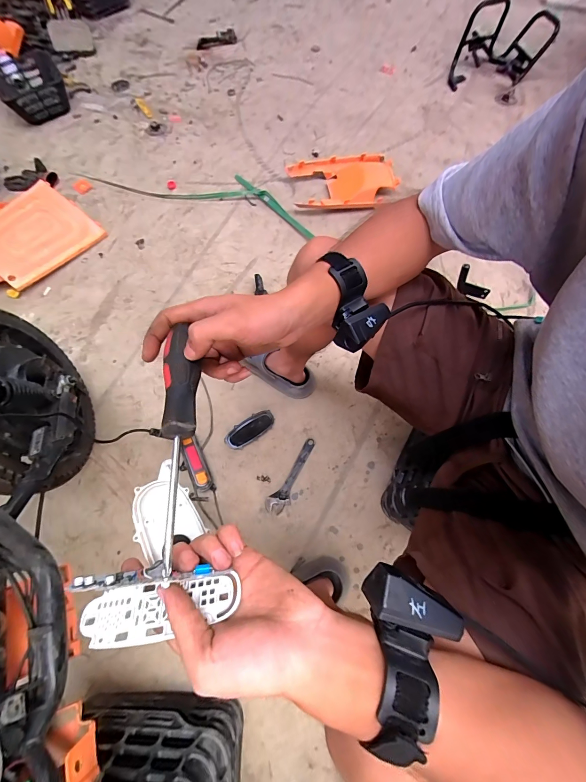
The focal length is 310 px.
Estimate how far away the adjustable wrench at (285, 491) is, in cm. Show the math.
Edges: (315, 443), (268, 512)
Physical span across the view ~ 20.1 cm
Span in pixels = sqrt((315 - 268)**2 + (512 - 443)**2) = 83 px
Distance = focal length * physical span / span in pixels = 310 * 20.1 / 83 = 75.1 cm
